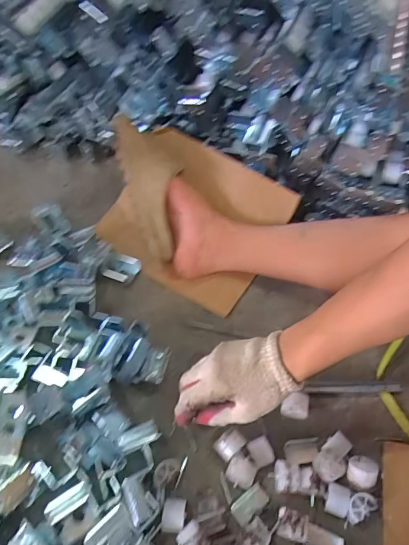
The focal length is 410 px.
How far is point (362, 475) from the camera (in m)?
0.49
